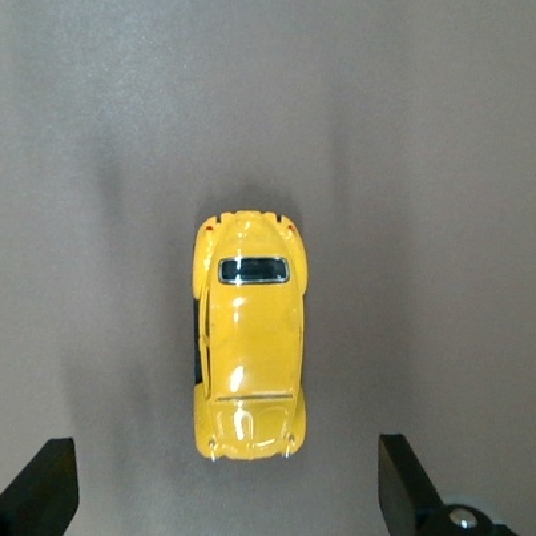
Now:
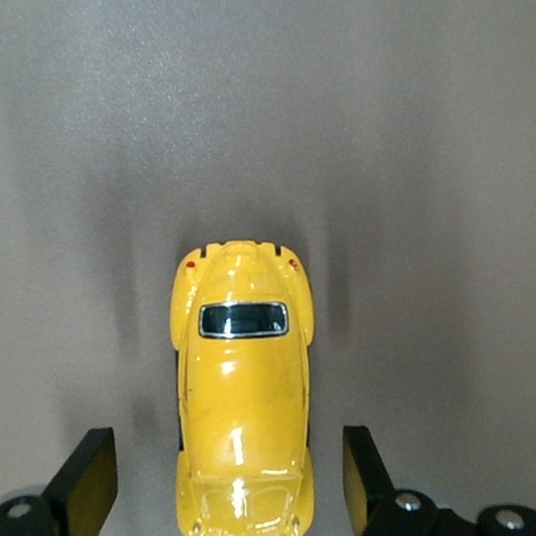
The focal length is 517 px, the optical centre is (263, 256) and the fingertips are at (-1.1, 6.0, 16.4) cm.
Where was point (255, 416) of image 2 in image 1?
[262, 347]
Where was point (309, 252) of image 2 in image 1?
[302, 221]
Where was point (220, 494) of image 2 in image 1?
[231, 413]
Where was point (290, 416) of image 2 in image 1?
[289, 349]
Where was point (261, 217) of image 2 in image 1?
[264, 193]
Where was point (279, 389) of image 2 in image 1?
[281, 326]
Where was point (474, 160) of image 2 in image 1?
[435, 149]
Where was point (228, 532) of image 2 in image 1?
[236, 449]
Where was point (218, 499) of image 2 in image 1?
[230, 418]
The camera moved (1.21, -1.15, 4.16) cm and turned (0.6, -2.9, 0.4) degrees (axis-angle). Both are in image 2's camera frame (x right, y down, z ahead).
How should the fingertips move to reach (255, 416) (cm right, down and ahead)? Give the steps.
Same point in image 1: (262, 347)
Lens distortion: small
Corrected for the turn = (262, 347) rotated by (-0.6, 2.9, -0.4) degrees = (289, 353)
Parallax in y = 353 − 416 = -63 px
Pixels from centre = 353 − 256 = 97 px
Depth = (focal length × move down − pixels from centre × move ahead) ÷ parallax = (517 × (-1.15) − 97 × 4.16) ÷ (-63) = (-594.55 − 403.52) ÷ (-63) = -998.07 ÷ (-63) = 15.8 cm
Right of the camera = (x − centre x) × depth ÷ focal length = (255 − 263) × 15.8 ÷ 517 = -0.2 cm
Down from the camera = (y − centre y) × depth ÷ focal length = (416 − 256) × 15.8 ÷ 517 = 4.9 cm
From the fingertips = (right, down, depth) − fingertips = (-0.2, 4.9, 15.8) − (-1.1, 6.0, 16.4) = (0.9, -1.1, -0.6) cm
Between the fingers? maybe
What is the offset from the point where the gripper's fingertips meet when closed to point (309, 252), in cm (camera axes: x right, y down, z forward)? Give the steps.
Same point in image 1: (302, 221)
Lens distortion: small
Corrected for the turn = (302, 221) rotated by (-0.6, 2.9, -0.4) degrees = (328, 226)
Parallax in y = 226 − 252 = -26 px
Pixels from centre = 226 − 256 = -30 px
Depth = (focal length × move down − pixels from centre × move ahead) ÷ parallax = (517 × (-1.15) − (-30) × 4.16) ÷ (-26) = (-594.55 − (-124.8)) ÷ (-26) = -469.75 ÷ (-26) = 18.1 cm
Right of the camera = (x − centre x) × depth ÷ focal length = (309 − 263) × 18.1 ÷ 517 = 1.6 cm
Down from the camera = (y − centre y) × depth ÷ focal length = (252 − 256) × 18.1 ÷ 517 = -0.1 cm
From the fingertips = (right, down, depth) − fingertips = (1.6, -0.1, 18.1) − (-1.1, 6.0, 16.4) = (2.7, -6.1, 1.7) cm
Between the fingers? no
